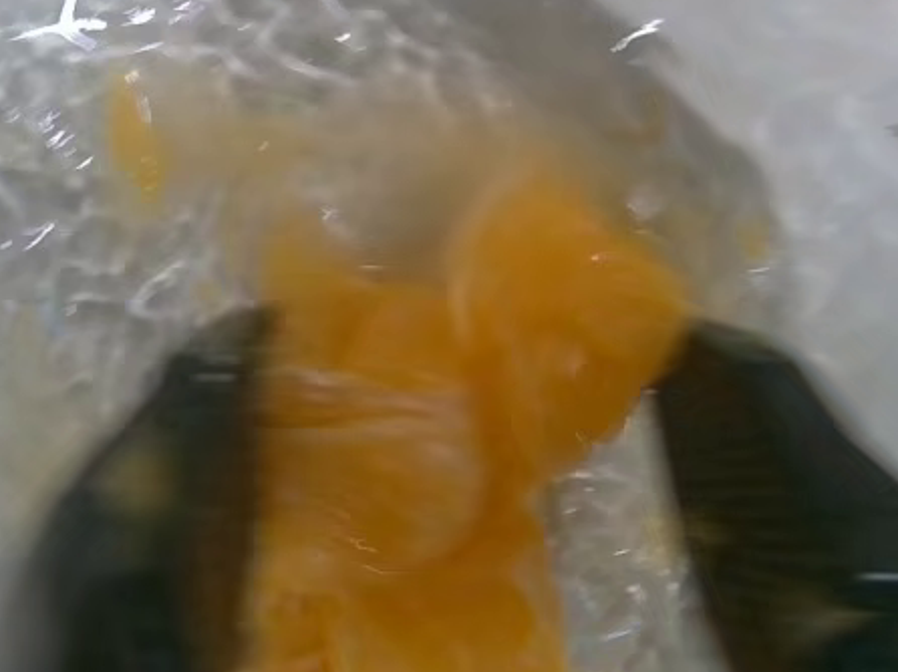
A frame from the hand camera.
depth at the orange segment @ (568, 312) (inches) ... 3.5
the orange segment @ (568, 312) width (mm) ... 28
